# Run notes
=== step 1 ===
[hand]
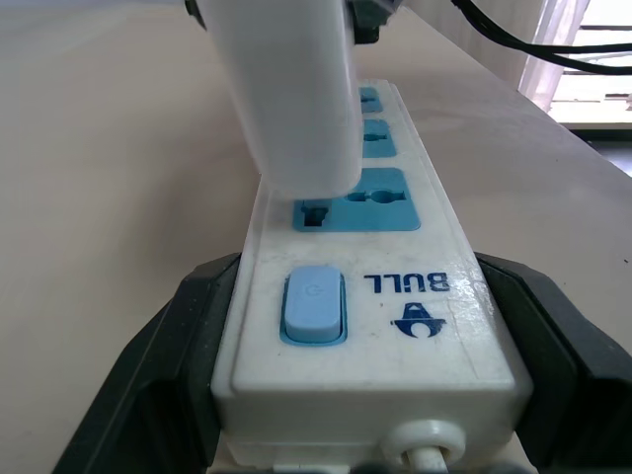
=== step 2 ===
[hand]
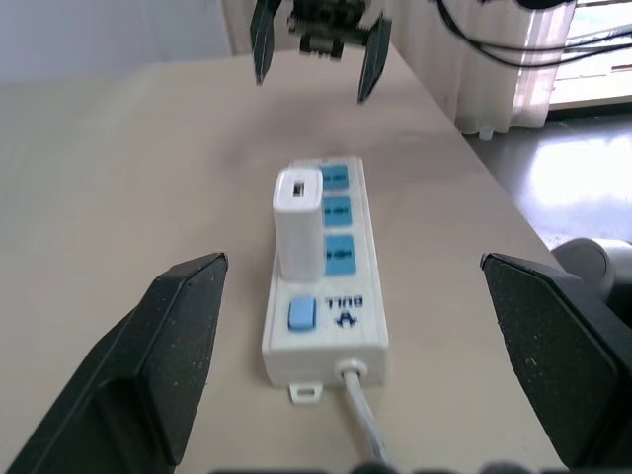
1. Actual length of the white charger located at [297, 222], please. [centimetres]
approximately 6.0 centimetres
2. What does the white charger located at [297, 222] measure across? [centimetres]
approximately 2.3 centimetres
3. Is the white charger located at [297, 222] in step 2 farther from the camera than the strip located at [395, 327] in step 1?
yes
